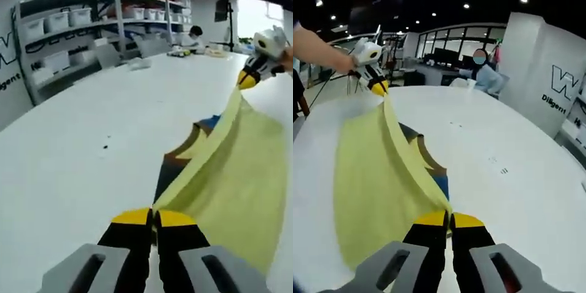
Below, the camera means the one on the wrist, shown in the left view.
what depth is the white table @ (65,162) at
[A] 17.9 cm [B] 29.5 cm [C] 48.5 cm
[B] 29.5 cm
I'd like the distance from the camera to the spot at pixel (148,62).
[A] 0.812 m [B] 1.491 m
[A] 0.812 m
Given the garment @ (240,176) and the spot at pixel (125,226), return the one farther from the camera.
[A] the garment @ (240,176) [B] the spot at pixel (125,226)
[A] the garment @ (240,176)
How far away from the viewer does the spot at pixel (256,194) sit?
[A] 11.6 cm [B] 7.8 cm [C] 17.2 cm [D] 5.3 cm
[C] 17.2 cm
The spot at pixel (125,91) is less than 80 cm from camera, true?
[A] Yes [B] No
[A] Yes
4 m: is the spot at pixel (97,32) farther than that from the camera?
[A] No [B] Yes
[A] No
